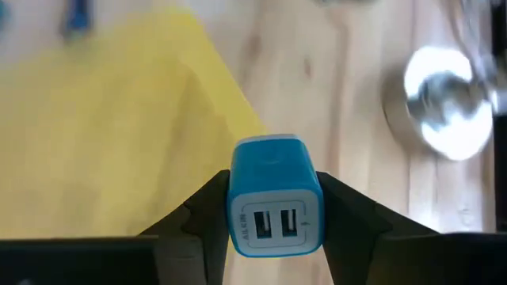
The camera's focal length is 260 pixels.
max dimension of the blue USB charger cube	4.6 cm
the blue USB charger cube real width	3.0 cm
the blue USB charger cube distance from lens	8.0 cm
